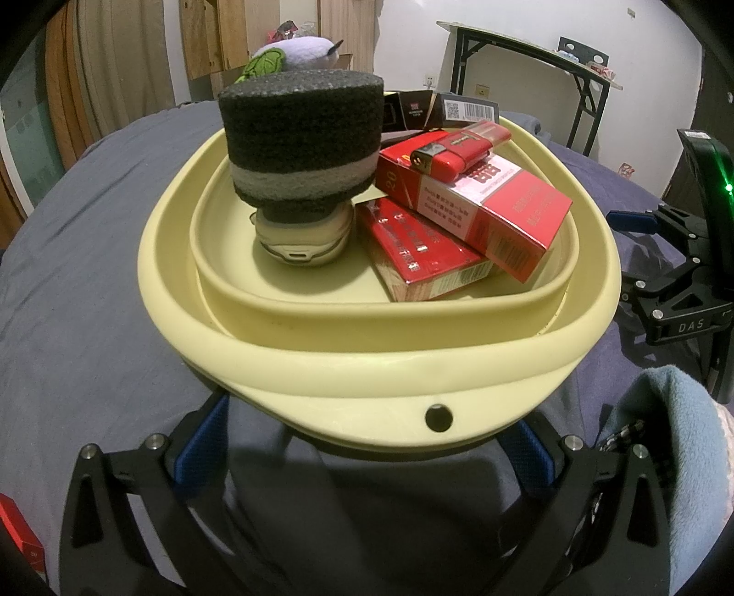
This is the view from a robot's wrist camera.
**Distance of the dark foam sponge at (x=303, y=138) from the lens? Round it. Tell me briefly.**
8cm, roughly.

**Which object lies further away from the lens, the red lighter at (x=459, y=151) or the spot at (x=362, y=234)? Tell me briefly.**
Looks like the spot at (x=362, y=234).

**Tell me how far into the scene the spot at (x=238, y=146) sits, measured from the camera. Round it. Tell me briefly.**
8cm from the camera.

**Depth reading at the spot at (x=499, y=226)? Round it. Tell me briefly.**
It's roughly 9cm from the lens.

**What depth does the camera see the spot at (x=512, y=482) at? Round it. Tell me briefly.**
8cm from the camera.

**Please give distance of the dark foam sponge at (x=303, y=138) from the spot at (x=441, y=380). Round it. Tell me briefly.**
8cm or so.

